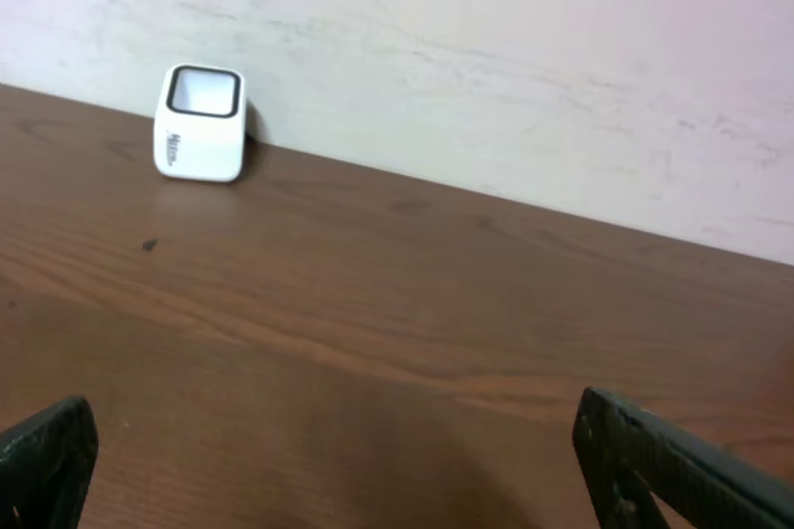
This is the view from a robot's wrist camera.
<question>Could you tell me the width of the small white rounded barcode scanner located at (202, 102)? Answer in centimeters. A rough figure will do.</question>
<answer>That'd be about 9 centimeters.</answer>
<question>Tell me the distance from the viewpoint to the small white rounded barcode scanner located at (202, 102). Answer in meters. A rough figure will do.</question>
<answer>Roughly 0.49 meters from the viewpoint.</answer>
